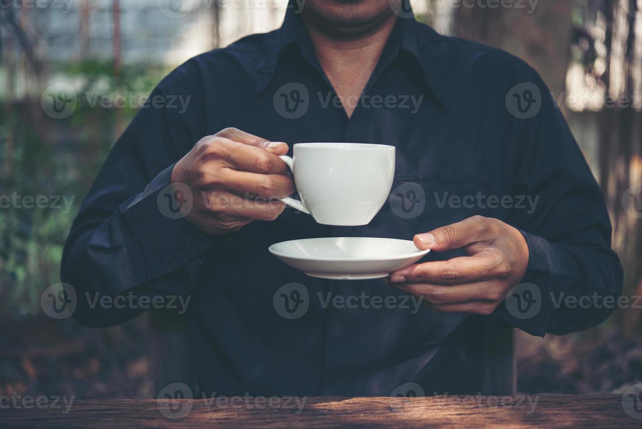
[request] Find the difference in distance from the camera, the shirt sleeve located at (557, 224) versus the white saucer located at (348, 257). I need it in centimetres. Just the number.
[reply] 22
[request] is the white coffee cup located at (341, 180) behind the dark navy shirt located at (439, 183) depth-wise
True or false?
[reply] false
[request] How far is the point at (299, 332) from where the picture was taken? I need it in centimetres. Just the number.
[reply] 93
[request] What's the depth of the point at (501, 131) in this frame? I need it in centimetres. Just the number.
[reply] 98
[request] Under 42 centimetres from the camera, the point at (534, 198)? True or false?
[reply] false
